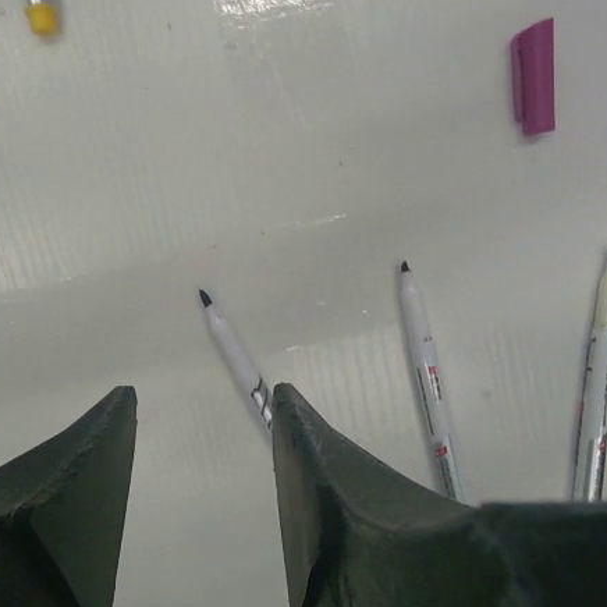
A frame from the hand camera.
Q: Suppose the white pen at pixel x=423, y=354 and the yellow cap at pixel x=42, y=14 swapped positions. From the camera's view, which side of the white pen at pixel x=423, y=354 would the yellow cap at pixel x=42, y=14 sit on, left or right?
A: Right
Q: If air were blown at the white pen at pixel x=423, y=354 from the photo's middle outward, which way would the white pen at pixel x=423, y=354 be pushed, right or left?
A: Right
Q: If someone wants the gripper to touch the yellow cap at pixel x=42, y=14, which way, left or right, should they move it in the camera's view?
A: Left
Q: If this photo were flipped upside down, would the yellow cap at pixel x=42, y=14 appear below the white pen at pixel x=423, y=354?
A: Yes
